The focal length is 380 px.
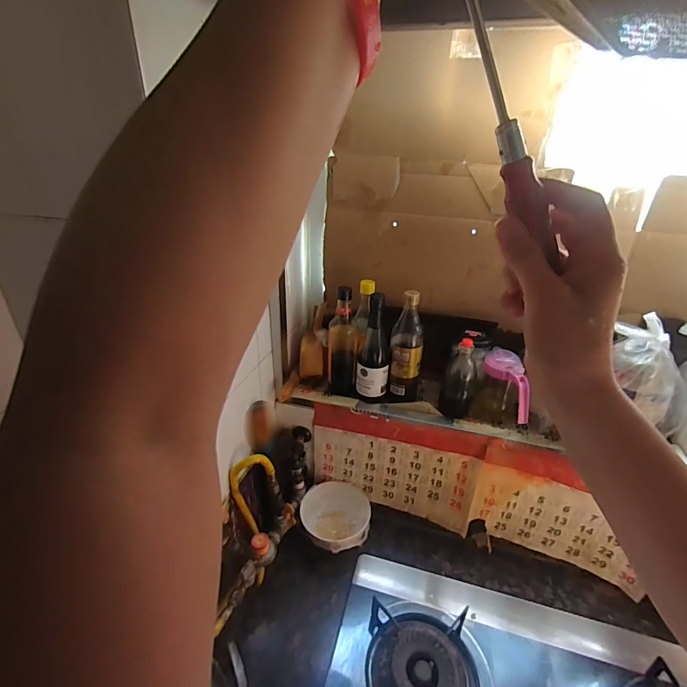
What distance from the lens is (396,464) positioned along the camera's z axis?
81.0 cm

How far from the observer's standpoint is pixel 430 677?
597 mm

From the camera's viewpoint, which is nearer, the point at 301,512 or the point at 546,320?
the point at 546,320

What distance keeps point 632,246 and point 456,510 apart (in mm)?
630

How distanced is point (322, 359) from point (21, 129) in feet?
1.964

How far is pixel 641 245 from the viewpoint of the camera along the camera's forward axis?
73.6 cm

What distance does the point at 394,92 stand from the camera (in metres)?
0.682

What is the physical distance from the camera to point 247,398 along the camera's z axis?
0.703 meters

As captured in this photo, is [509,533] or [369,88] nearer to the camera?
[369,88]

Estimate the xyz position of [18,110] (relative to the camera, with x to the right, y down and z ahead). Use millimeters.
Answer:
(-386, -277, 449)

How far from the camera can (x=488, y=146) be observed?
68.5 centimetres

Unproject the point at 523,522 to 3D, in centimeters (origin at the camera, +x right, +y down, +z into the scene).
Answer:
(37.0, 36.9, 77.8)

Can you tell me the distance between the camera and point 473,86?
2.140ft

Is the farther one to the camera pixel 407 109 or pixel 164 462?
pixel 407 109

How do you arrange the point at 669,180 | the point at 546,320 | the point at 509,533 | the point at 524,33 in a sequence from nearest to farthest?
the point at 546,320, the point at 524,33, the point at 669,180, the point at 509,533

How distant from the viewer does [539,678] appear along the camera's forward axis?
2.008 feet

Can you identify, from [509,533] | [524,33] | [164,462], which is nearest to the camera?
[164,462]

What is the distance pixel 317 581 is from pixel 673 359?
2.540ft

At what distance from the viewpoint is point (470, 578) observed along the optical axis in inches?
29.69

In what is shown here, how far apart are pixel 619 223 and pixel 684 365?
29.3 centimetres

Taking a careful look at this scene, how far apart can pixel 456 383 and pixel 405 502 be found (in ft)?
0.963

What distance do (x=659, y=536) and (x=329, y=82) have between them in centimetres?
30.6

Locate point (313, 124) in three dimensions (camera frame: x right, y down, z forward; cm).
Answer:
(-1.3, -9.6, 16.5)
